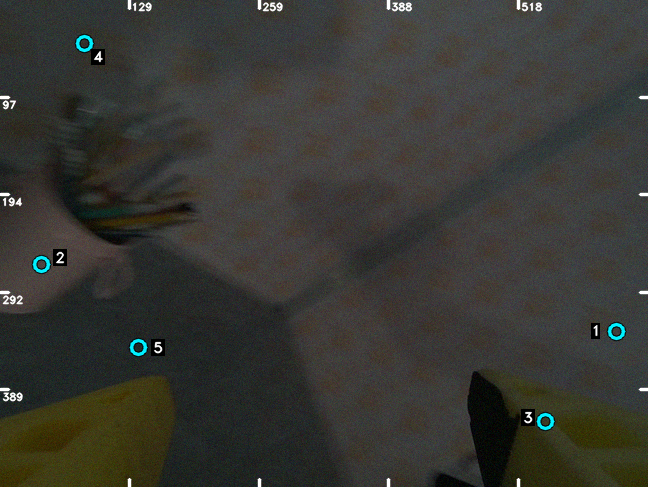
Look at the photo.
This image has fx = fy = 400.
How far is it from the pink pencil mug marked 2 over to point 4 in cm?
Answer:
24.6 centimetres
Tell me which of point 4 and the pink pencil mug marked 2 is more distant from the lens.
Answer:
point 4
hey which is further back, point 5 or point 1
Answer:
point 1
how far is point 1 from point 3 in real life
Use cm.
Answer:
76.4 centimetres
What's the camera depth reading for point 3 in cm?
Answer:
6.7 centimetres
